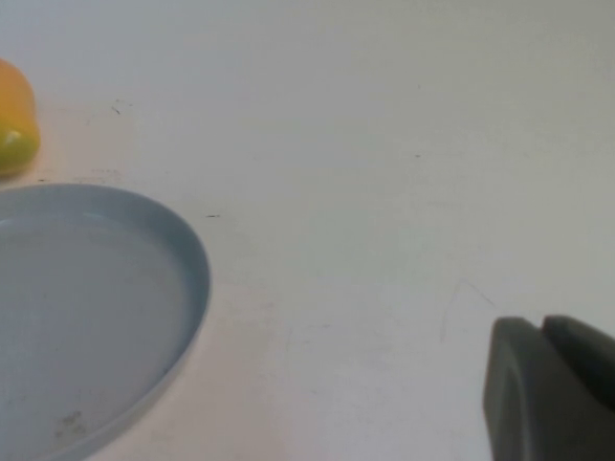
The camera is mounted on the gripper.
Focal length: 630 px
Work out how far the grey-blue plate at (x=190, y=288) is from the camera's viewpoint. Report lengths in centimetres. 29.2 cm
Work out how far the spot at pixel (x=410, y=379) is from the camera's viewpoint. Report lengths in centimetres. 26.6 cm
Work out how far the spot at pixel (x=27, y=25) is from the camera's viewpoint. Report lengths in centimetres. 52.1 cm
Work out how far the spot at pixel (x=168, y=238) is from the camera's viewpoint. Report lengths in centimetres. 31.1 cm
Work out how far the spot at pixel (x=330, y=272) is from the camera's viewpoint. Report lengths in centimetres. 31.3 cm
Work out how far the spot at pixel (x=325, y=113) is from the camera's viewpoint. Report lengths in centimetres. 43.0 cm
Which of these two is further from the camera: the spot at pixel (x=342, y=45), the spot at pixel (x=455, y=154)? the spot at pixel (x=342, y=45)
Can you estimate how far the spot at pixel (x=27, y=25) is from the grey-blue plate at (x=190, y=288) (centimetres)? 34.9 cm
